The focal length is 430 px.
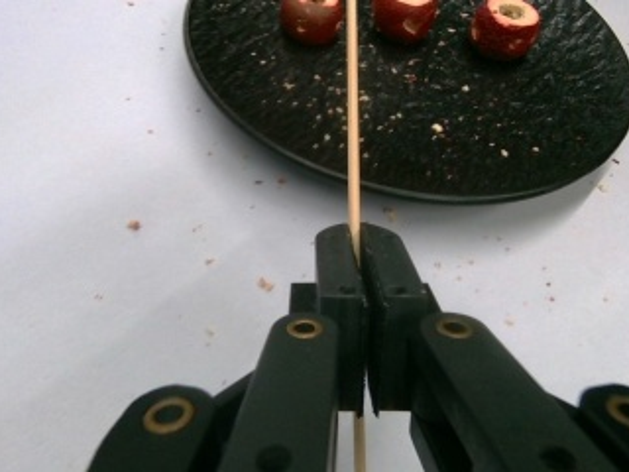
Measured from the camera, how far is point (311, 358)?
0.07 meters

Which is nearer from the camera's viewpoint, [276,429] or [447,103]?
[276,429]

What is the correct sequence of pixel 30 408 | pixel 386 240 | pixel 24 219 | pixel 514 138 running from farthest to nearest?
1. pixel 514 138
2. pixel 24 219
3. pixel 30 408
4. pixel 386 240

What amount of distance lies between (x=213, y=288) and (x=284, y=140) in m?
0.06

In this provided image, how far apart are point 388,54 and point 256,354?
0.518 feet

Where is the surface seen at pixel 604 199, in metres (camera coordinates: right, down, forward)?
(0.126, -0.016, 0.185)

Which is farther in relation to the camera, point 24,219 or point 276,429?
point 24,219

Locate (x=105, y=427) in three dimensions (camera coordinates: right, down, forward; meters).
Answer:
(-0.061, 0.056, 0.123)

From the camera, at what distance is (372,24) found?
222 millimetres

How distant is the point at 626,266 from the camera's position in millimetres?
167

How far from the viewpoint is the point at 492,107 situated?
19.5 cm

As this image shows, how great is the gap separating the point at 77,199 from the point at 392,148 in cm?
12.4

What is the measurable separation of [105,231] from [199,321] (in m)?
0.05

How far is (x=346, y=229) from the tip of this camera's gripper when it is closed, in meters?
0.01

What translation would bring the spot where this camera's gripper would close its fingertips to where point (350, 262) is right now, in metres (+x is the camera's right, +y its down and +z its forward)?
(-0.001, -0.002, -0.024)

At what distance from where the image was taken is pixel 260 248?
0.16 metres

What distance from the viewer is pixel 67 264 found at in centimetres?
14.8

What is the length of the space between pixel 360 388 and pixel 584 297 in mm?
120

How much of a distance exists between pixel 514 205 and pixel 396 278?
12.0cm

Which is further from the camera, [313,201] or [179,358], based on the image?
[313,201]

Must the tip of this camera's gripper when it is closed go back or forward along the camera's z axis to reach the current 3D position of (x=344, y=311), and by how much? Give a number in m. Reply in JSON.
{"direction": "back", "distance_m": 0.036}

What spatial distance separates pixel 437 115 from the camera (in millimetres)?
190

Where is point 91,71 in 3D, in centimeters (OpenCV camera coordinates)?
(-10.5, -7.7, 19.8)

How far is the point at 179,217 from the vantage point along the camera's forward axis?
16.1 centimetres

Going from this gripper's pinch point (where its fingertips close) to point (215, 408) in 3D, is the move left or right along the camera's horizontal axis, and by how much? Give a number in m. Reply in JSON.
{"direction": "left", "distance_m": 0.022}

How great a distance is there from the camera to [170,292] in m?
0.15

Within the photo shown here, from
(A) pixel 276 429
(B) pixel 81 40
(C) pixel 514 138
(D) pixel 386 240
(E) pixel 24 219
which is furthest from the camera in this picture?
(B) pixel 81 40
